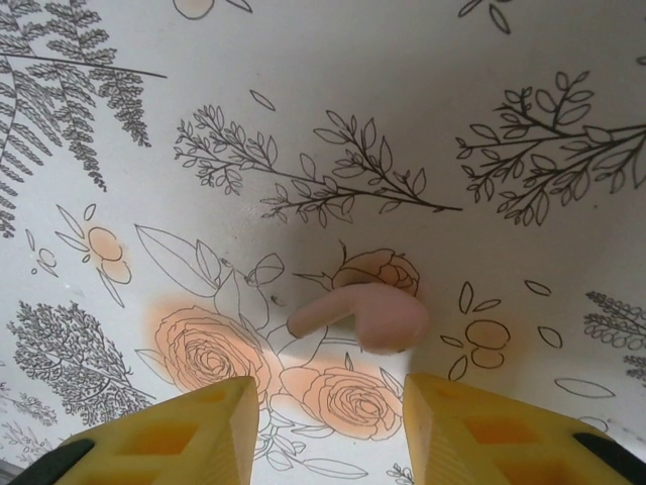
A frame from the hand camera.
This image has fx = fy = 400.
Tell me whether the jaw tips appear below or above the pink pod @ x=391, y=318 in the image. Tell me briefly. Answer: The jaw tips appear below the pink pod @ x=391, y=318 in the image.
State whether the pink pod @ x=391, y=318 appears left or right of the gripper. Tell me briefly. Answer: That's right.
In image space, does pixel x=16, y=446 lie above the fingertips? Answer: No.
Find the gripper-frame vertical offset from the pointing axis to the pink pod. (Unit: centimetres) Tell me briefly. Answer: About 2.4 centimetres up.
